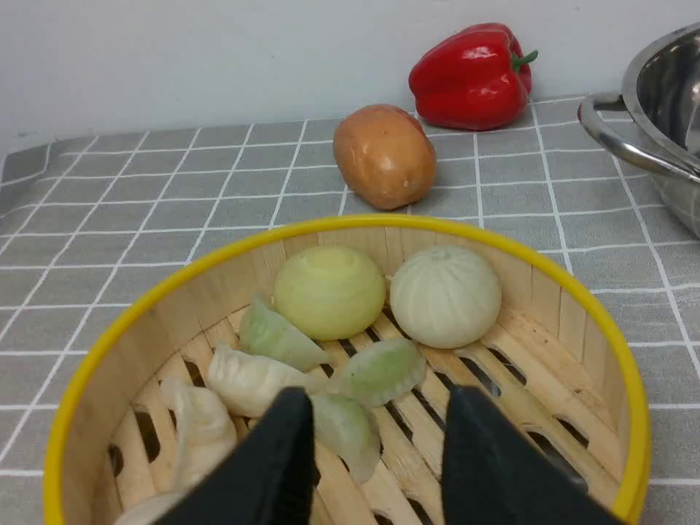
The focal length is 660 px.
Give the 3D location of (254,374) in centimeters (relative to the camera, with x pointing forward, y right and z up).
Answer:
(27.5, -4.0, -4.7)

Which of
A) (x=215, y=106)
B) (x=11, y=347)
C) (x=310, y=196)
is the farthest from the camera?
(x=215, y=106)

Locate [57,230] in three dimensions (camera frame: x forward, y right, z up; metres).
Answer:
(0.471, -0.205, 0.023)

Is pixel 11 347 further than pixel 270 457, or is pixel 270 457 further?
pixel 11 347

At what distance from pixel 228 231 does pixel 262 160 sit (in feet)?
0.309

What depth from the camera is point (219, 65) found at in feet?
1.806

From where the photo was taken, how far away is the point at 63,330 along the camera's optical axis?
38.4cm

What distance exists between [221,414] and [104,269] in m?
0.195

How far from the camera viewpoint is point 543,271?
286 mm

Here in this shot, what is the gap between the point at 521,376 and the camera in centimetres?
29.1

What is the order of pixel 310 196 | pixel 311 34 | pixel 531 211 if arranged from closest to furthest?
1. pixel 531 211
2. pixel 310 196
3. pixel 311 34

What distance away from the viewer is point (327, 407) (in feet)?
0.861

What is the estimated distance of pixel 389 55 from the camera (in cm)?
53.4

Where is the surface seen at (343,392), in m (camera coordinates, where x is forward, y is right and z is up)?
(0.278, -0.003, -0.055)

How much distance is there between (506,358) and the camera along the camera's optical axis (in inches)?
11.75

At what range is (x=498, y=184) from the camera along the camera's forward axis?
1.466ft

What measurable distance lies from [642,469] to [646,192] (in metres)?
0.251

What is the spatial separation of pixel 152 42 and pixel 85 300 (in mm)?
243

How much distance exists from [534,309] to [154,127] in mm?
411

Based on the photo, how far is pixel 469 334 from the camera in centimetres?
28.6

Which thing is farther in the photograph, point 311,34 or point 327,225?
point 311,34

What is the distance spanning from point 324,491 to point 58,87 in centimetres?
46.6

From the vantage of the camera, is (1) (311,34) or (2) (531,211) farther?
(1) (311,34)
